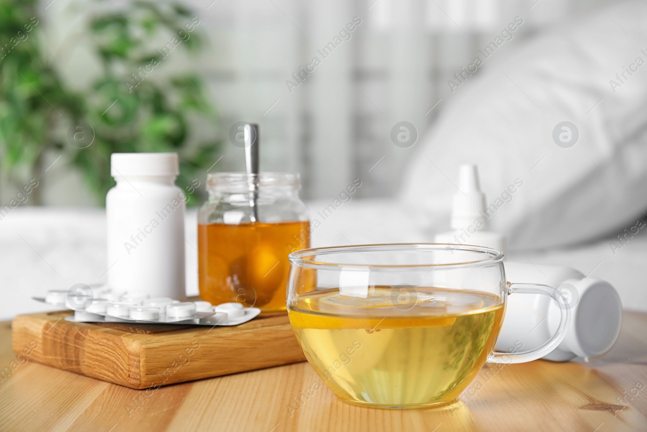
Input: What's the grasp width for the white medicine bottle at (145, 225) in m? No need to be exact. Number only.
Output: 0.04
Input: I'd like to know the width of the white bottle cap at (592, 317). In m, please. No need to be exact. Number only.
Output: 0.04
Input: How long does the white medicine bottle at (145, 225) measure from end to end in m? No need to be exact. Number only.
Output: 0.08
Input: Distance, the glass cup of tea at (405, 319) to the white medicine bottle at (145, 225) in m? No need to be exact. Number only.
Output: 0.21
